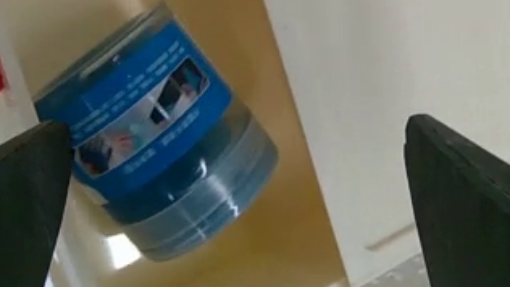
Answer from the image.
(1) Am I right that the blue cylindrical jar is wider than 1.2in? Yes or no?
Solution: yes
